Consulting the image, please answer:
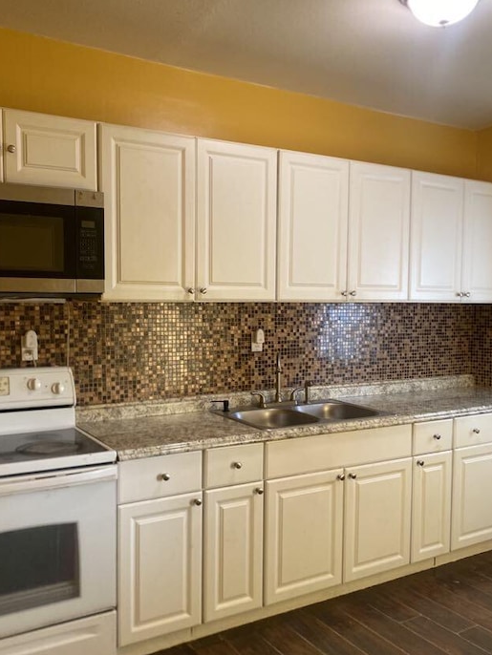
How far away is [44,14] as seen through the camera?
2395mm

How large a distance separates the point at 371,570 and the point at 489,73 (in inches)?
99.0

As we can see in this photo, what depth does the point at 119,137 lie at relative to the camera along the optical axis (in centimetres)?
248

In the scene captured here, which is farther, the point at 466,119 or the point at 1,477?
the point at 466,119

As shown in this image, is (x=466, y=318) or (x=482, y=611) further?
(x=466, y=318)

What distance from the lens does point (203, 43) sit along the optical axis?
2.66 meters

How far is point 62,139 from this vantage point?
2.36 m

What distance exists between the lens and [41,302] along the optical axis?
255cm

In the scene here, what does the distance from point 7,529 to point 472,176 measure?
3544 mm

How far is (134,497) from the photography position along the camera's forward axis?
7.41ft

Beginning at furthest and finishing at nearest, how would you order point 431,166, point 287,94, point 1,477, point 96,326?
point 431,166 → point 287,94 → point 96,326 → point 1,477

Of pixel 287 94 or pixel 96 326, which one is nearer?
pixel 96 326

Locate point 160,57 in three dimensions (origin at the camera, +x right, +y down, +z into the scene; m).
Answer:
(-0.40, -1.25, 2.81)

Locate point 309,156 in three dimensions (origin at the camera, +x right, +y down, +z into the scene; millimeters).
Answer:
(310, -843, 2980)

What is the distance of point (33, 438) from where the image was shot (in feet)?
7.72

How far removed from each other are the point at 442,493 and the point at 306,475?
3.02 feet

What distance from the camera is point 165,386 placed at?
2.93 metres

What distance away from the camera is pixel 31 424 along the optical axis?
8.12 feet

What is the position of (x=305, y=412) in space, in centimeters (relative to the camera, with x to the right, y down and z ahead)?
(31, 44, 310)

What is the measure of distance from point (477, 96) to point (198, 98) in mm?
1576

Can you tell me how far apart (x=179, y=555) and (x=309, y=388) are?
1261 mm

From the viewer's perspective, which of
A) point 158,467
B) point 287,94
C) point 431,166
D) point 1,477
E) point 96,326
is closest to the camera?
point 1,477

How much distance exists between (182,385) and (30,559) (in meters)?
1.16
